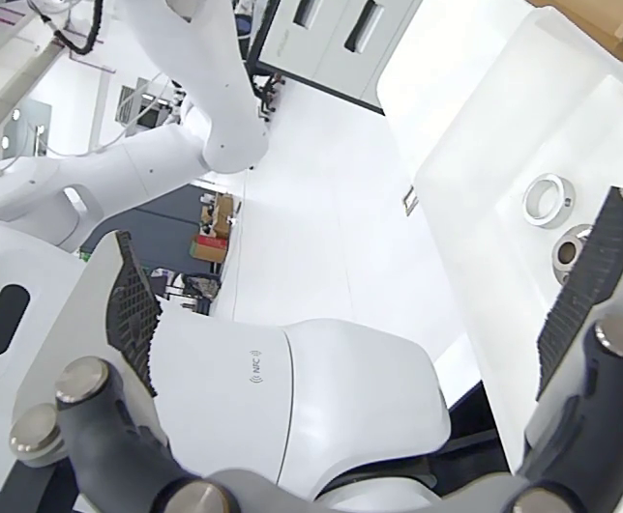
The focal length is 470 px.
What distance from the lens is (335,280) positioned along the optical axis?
2.780 m

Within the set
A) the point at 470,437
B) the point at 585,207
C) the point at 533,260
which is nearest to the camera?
the point at 585,207

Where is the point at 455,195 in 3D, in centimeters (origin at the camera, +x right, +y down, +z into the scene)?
(13.8, -6.1, 45.2)

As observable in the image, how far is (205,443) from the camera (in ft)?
1.483

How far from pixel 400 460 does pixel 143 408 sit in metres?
0.493

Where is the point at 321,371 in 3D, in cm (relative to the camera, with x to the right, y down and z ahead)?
(0.7, 12.1, 51.4)

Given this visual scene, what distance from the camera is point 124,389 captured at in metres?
0.088

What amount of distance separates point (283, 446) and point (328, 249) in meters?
2.533

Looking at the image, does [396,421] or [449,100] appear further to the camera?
[449,100]

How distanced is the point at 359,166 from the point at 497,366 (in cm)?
249.5

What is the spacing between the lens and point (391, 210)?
2258mm

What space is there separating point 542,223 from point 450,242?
0.086m

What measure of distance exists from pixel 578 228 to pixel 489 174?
116 millimetres

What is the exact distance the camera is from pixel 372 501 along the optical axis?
0.469 metres

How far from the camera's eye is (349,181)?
2859 mm

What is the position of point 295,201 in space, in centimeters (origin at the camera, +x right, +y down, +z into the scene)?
(-16.7, -44.7, 377.7)

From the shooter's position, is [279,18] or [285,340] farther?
[279,18]

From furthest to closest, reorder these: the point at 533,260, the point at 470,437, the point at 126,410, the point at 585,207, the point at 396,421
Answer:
the point at 470,437
the point at 396,421
the point at 533,260
the point at 585,207
the point at 126,410

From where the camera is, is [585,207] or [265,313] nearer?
[585,207]

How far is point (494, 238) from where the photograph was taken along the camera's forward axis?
458 millimetres

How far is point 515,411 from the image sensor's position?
12.32 inches

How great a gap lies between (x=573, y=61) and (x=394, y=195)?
1.916 meters

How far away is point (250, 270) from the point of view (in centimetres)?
430.4
